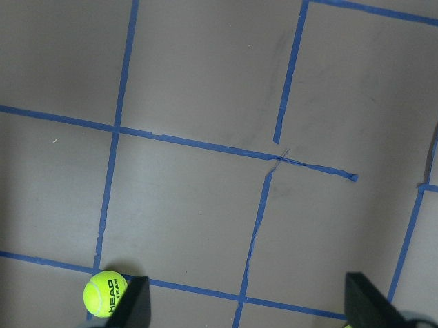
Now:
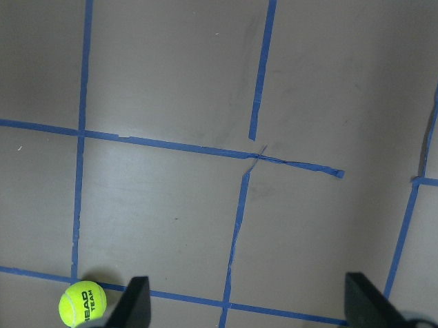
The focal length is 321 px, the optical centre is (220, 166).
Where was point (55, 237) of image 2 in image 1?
[81, 228]
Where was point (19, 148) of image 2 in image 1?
[54, 140]
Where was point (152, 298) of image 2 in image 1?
[171, 290]
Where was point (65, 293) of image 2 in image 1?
[90, 282]
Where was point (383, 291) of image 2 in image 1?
[387, 289]
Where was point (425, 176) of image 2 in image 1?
[430, 183]
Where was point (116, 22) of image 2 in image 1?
[158, 29]
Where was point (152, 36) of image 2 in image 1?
[191, 43]
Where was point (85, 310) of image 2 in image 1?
[111, 297]
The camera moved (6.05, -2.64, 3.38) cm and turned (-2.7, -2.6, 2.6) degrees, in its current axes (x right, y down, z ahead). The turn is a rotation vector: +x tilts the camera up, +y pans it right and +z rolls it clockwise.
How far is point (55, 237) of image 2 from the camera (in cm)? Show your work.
Match in image 1: (81, 228)
Lens distortion: small
Without the rotation = (81, 228) rotated by (2.7, 2.6, -2.6) degrees = (102, 217)
Shift in x = 102 - 55 = 47 px
Pixels from centre = 102 - 220 = -118 px
Depth = (focal length · move right - pixels from centre · move ahead) / shift = (321 · 6.05 - (-118) · 3.38) / 47 = (1942.05 - (-398.84)) / 47 = 2340.89 / 47 = 49.8 cm
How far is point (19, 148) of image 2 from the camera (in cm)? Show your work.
Match in image 1: (54, 140)
Lens distortion: small
Without the rotation = (54, 140) rotated by (2.7, 2.6, -2.6) degrees = (70, 133)
Shift in x = 70 - 19 = 51 px
Pixels from centre = 70 - 220 = -150 px
Depth = (focal length · move right - pixels from centre · move ahead) / shift = (321 · 6.05 - (-150) · 3.38) / 51 = (1942.05 - (-507)) / 51 = 2449.05 / 51 = 48.0 cm
